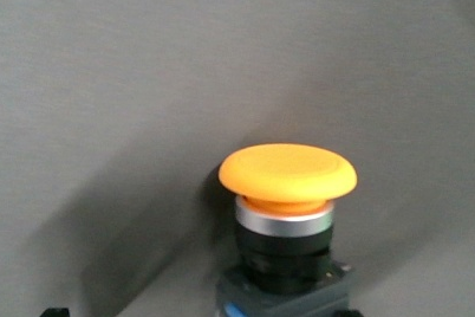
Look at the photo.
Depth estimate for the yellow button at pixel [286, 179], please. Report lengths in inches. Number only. 4.8
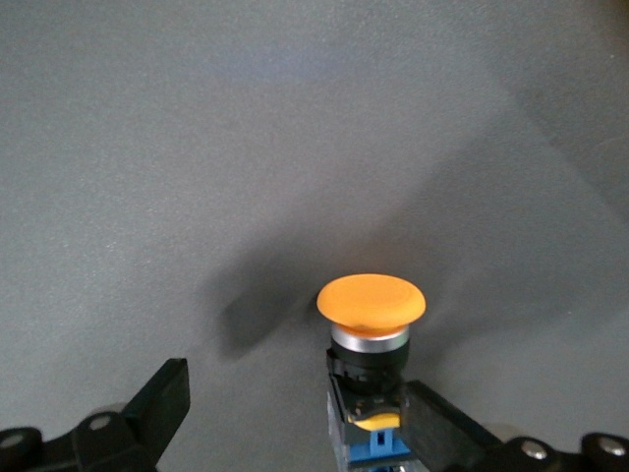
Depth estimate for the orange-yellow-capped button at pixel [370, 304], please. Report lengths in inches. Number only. 5.1
